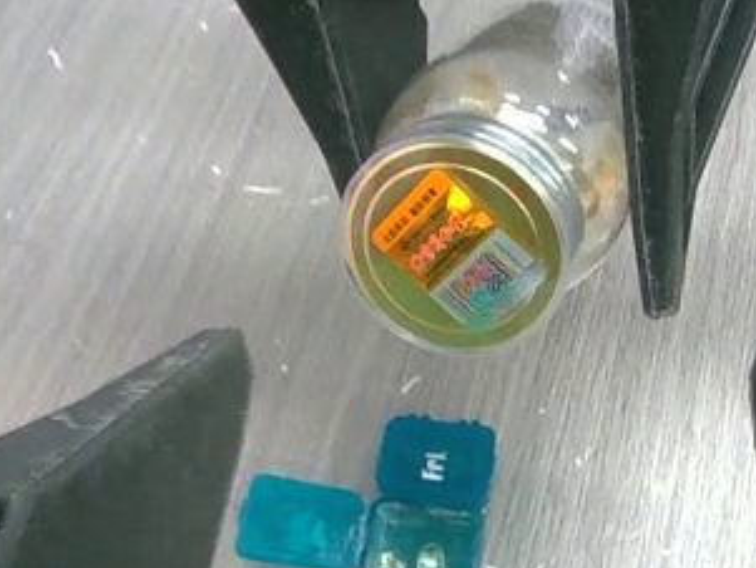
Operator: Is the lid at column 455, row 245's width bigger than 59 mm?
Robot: nope
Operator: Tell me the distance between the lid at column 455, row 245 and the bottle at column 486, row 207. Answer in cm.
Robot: approx. 0.8 cm
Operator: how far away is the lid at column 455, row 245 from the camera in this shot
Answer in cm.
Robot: approx. 15.9 cm
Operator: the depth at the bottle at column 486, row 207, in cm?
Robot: approx. 15.6 cm
